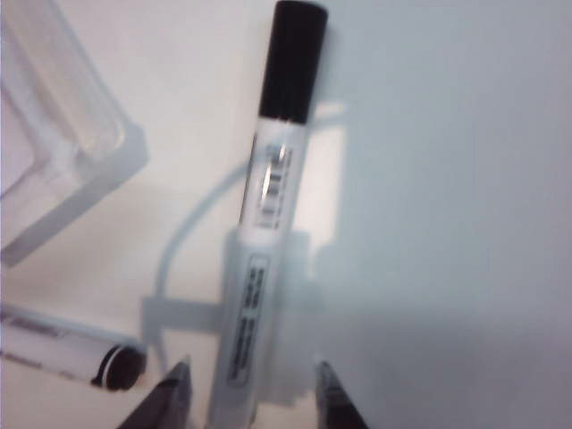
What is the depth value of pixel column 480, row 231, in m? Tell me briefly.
Estimated at 0.123 m.
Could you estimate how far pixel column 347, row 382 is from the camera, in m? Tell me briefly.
Roughly 0.140 m.
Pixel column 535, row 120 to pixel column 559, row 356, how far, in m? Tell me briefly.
I get 0.071 m.
